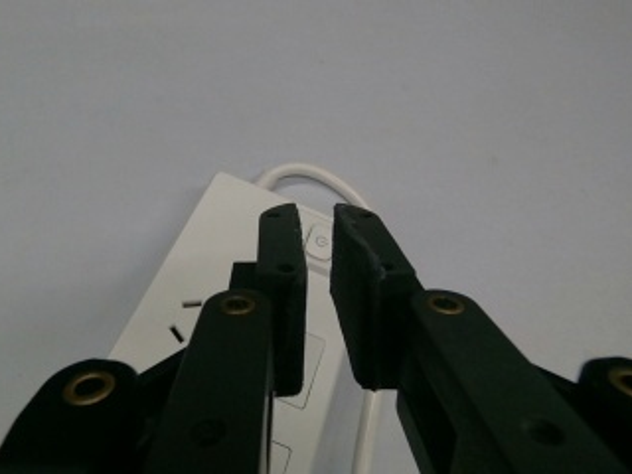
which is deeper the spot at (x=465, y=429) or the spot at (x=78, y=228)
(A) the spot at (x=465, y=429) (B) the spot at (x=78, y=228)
(B) the spot at (x=78, y=228)
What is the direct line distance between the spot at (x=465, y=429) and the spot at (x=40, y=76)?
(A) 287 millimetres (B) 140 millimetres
(A) 287 millimetres
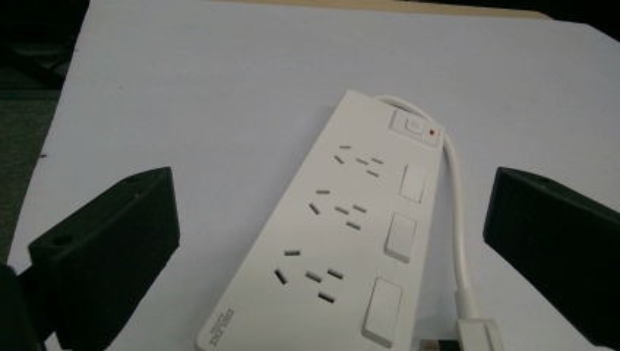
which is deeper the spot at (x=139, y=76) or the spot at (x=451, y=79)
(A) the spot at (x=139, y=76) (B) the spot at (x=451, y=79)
(B) the spot at (x=451, y=79)
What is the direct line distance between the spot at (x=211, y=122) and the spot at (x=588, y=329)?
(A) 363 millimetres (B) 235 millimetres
(B) 235 millimetres
